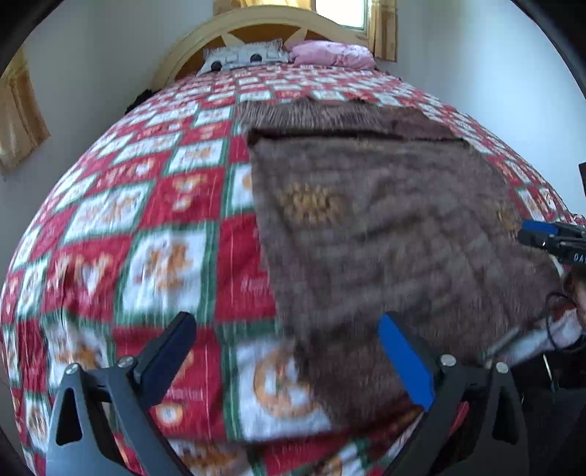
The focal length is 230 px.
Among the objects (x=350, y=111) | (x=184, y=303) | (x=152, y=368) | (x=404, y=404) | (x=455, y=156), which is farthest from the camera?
(x=350, y=111)

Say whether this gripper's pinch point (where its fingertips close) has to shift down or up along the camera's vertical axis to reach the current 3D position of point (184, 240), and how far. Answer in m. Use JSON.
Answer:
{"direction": "up", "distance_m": 0.043}

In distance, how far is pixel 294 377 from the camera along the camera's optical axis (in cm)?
11.7

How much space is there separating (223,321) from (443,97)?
7.627 ft

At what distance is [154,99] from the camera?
0.64m

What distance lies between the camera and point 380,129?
0.27 metres

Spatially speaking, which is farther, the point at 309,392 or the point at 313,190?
the point at 313,190

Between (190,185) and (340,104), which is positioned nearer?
(190,185)

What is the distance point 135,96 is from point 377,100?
68.34 inches

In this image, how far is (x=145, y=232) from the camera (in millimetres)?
173

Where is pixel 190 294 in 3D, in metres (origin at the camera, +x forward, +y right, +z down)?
(0.137, -0.063, 0.029)

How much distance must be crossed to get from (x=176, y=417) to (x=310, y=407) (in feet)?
0.27

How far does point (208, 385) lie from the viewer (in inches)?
4.45

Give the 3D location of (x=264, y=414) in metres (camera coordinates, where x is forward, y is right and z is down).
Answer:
(0.103, -0.013, 0.094)

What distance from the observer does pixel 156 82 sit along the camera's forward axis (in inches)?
44.20

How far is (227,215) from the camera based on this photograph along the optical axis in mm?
180

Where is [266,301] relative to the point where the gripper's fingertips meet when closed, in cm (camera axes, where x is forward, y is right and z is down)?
(0.6, -1.2, -0.3)

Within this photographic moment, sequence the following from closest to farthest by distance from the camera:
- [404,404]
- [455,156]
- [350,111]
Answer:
[404,404] < [455,156] < [350,111]

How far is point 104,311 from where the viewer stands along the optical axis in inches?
4.93

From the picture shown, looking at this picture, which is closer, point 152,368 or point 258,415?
point 152,368

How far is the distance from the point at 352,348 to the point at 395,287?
50 millimetres

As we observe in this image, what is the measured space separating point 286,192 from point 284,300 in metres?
0.10

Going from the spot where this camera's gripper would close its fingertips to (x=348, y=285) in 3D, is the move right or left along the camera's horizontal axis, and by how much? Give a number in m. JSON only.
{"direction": "right", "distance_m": 0.039}

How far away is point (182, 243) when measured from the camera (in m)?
0.16

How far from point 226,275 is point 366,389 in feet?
0.38

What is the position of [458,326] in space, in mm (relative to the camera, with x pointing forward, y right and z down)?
(115, 120, 53)

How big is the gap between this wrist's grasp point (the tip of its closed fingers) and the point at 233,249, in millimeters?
59
